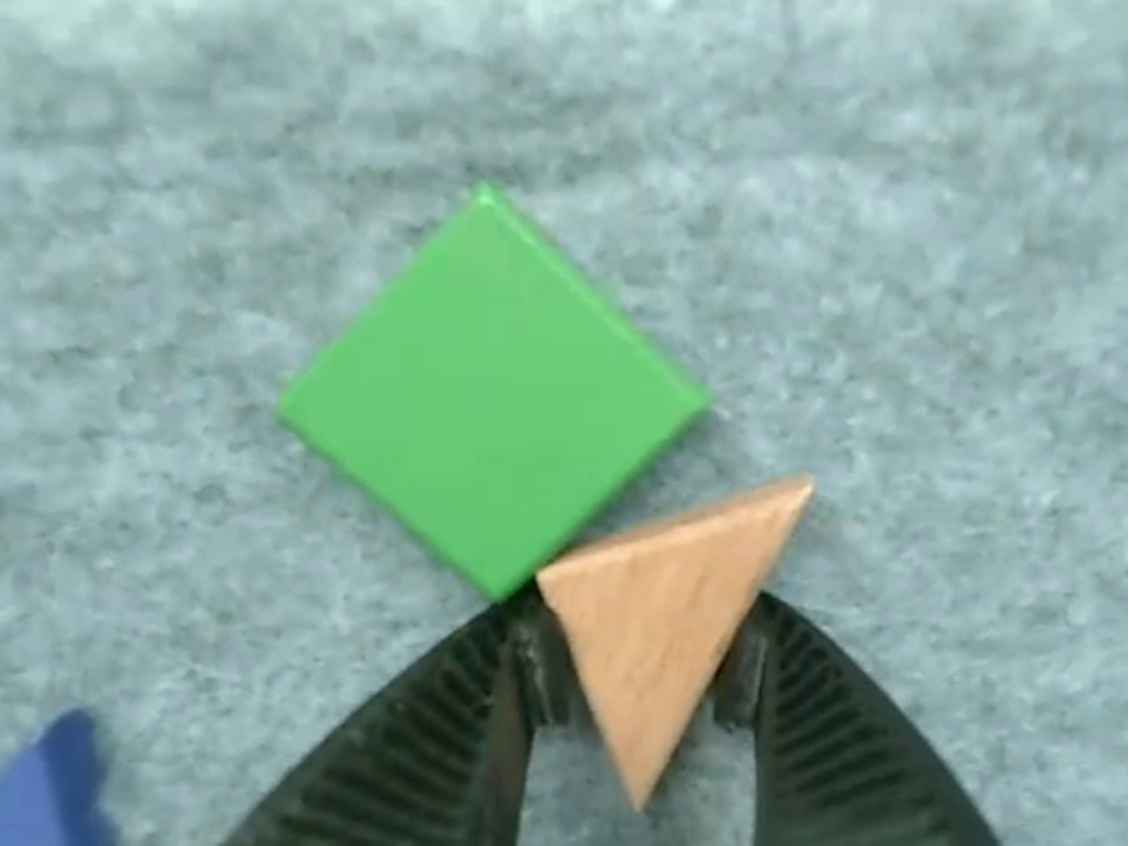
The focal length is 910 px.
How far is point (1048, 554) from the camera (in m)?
0.120
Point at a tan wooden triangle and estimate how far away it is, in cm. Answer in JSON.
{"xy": [649, 603], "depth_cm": 10.4}
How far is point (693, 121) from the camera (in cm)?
10.4
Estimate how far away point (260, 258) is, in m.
0.106
